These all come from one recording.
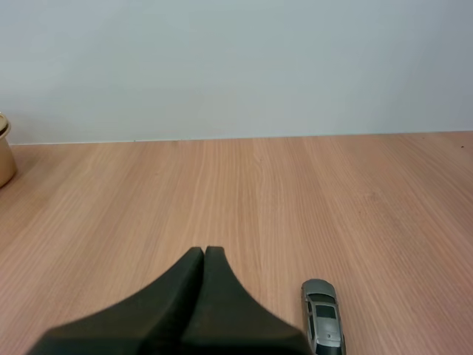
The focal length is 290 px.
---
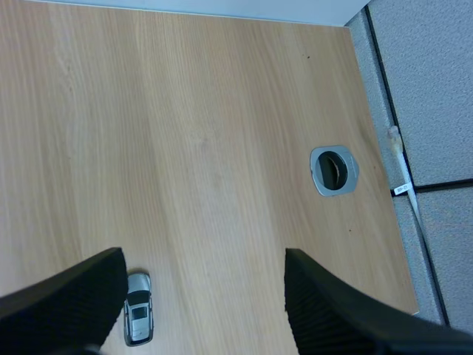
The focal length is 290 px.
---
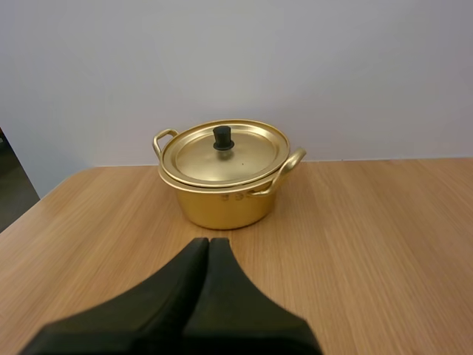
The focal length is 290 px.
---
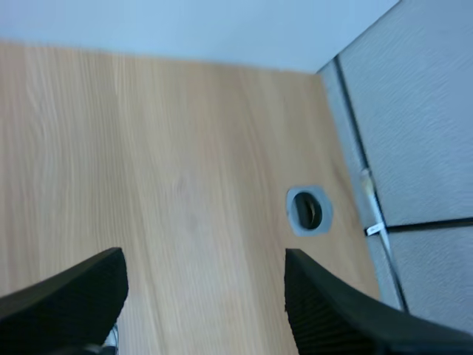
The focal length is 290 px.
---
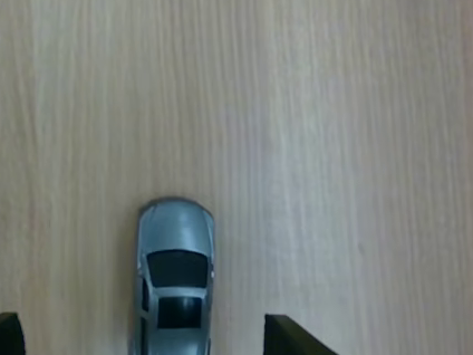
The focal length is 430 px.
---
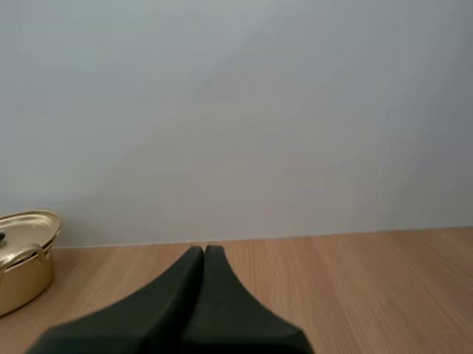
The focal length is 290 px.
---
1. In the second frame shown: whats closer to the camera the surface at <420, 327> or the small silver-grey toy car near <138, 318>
The surface at <420, 327>.
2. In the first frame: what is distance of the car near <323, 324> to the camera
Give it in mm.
197 mm.
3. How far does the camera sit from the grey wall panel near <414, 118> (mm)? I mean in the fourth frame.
360 mm.
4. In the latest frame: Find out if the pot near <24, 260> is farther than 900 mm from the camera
No.
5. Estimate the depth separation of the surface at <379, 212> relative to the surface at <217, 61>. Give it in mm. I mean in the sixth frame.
74 mm.
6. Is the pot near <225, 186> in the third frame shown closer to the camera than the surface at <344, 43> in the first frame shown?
Yes.
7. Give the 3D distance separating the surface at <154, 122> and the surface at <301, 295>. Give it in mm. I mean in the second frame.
273 mm.
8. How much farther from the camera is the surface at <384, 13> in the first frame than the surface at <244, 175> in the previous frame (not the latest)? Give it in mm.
216 mm.
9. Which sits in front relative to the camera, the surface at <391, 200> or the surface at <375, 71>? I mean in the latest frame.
The surface at <375, 71>.
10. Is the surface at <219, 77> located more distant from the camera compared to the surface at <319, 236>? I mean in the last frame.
No.
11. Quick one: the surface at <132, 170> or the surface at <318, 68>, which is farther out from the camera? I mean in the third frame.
The surface at <132, 170>.
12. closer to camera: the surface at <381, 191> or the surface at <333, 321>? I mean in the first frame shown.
The surface at <333, 321>.
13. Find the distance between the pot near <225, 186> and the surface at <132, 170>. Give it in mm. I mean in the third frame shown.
283 mm.
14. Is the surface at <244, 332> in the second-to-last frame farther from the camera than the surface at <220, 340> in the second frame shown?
No.
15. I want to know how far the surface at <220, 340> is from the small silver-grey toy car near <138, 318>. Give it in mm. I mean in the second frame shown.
97 mm.
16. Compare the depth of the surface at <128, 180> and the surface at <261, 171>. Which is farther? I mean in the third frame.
The surface at <128, 180>.
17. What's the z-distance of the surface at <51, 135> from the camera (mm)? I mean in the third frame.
506 mm.
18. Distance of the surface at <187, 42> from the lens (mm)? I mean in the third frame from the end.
346 mm.
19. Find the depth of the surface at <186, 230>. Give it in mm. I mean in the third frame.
358 mm.
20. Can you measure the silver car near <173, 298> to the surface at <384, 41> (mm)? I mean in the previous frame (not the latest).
129 mm.
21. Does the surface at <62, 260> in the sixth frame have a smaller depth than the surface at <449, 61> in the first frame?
No.
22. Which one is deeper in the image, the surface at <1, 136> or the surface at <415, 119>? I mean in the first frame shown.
The surface at <415, 119>.
